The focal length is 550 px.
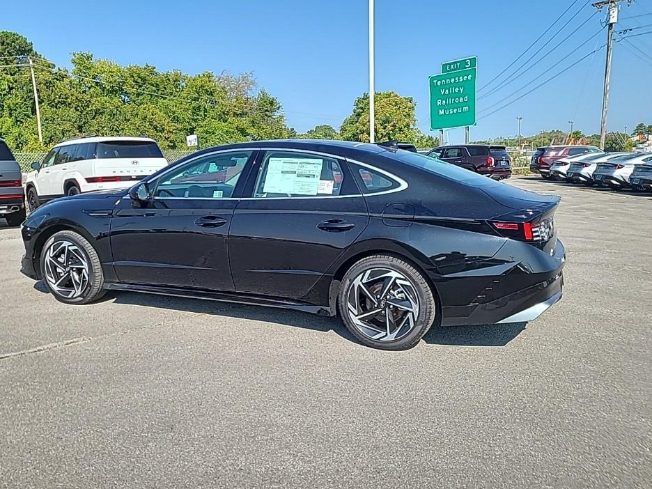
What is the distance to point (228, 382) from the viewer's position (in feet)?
11.6

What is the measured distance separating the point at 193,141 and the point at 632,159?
58.0 feet

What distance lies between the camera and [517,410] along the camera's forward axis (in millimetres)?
3141

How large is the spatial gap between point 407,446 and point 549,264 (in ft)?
5.91

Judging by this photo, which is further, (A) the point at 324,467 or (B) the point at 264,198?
(B) the point at 264,198

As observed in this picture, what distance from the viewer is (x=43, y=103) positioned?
138 ft

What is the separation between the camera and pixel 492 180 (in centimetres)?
459

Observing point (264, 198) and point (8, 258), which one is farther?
point (8, 258)

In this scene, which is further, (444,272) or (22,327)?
(22,327)

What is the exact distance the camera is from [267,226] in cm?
432

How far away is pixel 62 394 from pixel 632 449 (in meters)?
3.19

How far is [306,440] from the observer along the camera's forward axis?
284cm

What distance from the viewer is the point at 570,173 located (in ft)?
77.5

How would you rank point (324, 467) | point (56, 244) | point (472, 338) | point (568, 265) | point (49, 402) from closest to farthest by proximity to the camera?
point (324, 467) < point (49, 402) < point (472, 338) < point (56, 244) < point (568, 265)

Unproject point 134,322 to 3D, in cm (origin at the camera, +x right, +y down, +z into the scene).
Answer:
(-164, 67, 473)

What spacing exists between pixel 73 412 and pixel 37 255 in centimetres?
274

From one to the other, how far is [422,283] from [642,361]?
1.59 metres

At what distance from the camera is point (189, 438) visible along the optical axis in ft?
9.38

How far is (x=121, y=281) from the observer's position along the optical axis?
197 inches

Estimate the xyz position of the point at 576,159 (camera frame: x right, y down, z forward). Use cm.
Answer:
(1070, -361, 2379)

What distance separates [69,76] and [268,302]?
46950 mm

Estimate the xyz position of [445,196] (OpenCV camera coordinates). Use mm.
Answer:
(851, -339, 3957)

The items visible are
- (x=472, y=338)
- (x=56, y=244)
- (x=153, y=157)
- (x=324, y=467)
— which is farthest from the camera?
(x=153, y=157)
